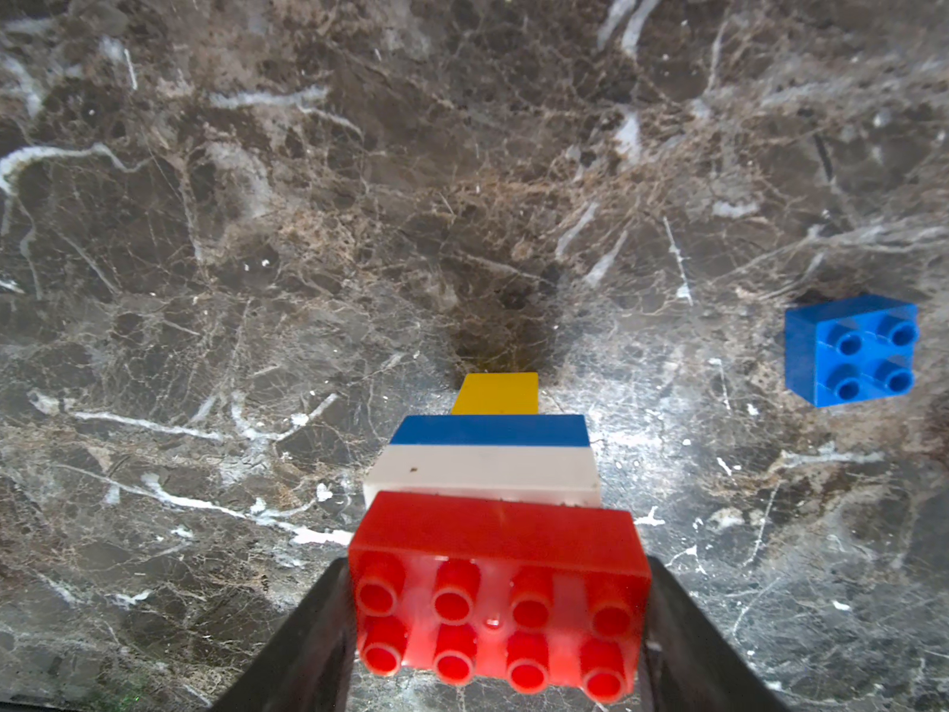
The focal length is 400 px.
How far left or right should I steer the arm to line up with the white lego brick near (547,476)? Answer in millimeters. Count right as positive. 14
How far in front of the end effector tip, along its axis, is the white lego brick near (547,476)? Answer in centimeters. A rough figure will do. 2
